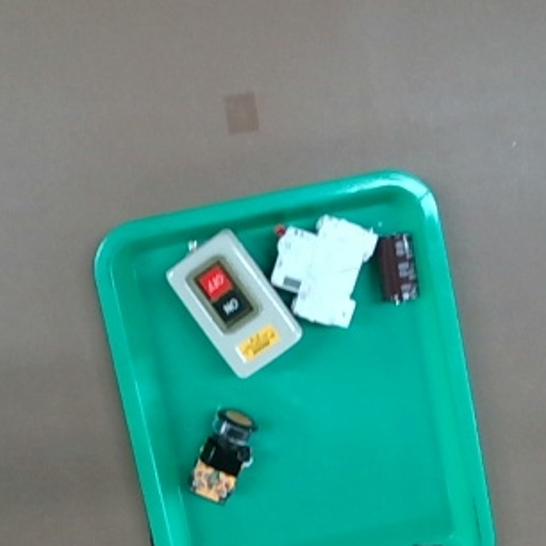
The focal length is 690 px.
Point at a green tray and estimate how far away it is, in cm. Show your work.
Location: (368, 471)
Opposite edges: (130, 435), (464, 369)
Apparent size = sqrt((464 - 130)**2 + (435 - 369)**2) = 340 px
Actual size ~ 26.4 cm
Depth = focal length * actual size / apparent size = 690 * 26.4 / 340 = 53.6 cm
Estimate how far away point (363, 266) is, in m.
0.543
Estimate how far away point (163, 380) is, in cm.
55.2
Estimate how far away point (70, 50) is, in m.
0.530
